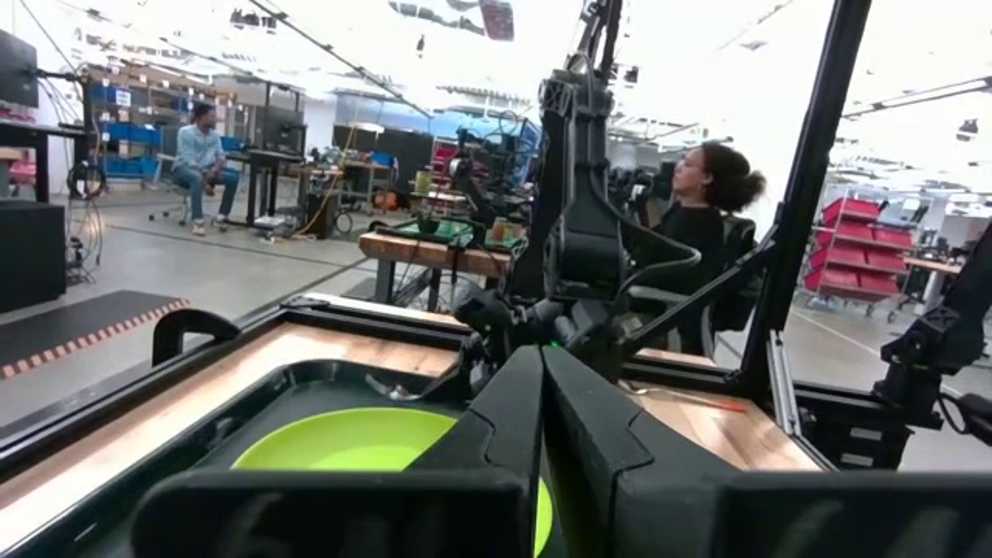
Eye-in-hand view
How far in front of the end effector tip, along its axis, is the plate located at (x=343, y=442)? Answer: 288 millimetres.
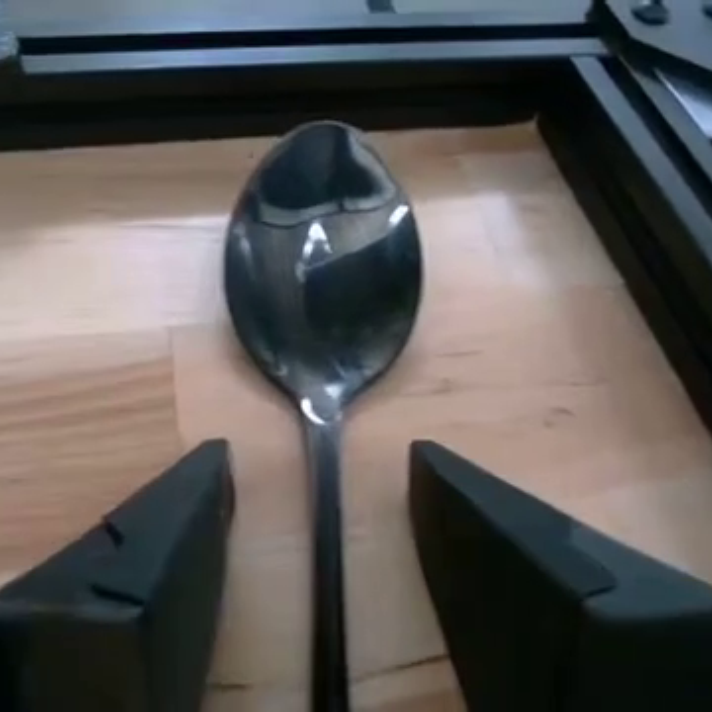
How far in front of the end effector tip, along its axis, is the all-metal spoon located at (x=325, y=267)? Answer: 6 millimetres.
